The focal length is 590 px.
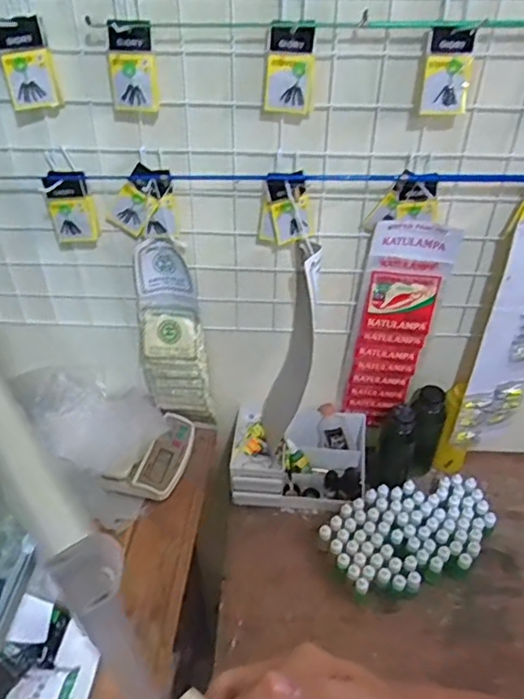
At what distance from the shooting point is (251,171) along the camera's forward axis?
76.3 centimetres

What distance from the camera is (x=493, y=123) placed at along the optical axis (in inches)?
27.99

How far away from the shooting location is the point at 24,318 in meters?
0.92

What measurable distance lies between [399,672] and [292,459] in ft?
1.17

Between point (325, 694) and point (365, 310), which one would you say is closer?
point (325, 694)

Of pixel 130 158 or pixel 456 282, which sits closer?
pixel 130 158

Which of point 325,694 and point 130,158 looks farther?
point 130,158

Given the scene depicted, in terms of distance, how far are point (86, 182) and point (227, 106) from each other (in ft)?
0.69

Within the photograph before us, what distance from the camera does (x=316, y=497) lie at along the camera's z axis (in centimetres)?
100.3

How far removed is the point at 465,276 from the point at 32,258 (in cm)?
62.0

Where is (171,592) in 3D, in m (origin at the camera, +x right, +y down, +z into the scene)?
(-0.125, 0.334, 0.806)

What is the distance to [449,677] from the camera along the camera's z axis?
0.82 metres

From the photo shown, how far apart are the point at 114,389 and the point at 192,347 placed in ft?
0.62

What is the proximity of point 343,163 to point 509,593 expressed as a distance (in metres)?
0.67

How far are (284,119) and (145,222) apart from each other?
227mm

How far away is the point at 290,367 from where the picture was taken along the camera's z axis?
2.970 ft

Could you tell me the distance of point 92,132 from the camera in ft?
2.38

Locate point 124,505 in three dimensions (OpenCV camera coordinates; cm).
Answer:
(-20.9, 23.8, 89.2)

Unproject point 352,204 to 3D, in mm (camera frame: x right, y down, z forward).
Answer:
(121, -193, 784)

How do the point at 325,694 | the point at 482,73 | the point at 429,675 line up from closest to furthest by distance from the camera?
the point at 325,694 → the point at 482,73 → the point at 429,675

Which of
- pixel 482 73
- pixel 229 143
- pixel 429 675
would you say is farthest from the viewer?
pixel 429 675

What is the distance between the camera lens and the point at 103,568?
2.685ft

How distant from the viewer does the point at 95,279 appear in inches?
34.32
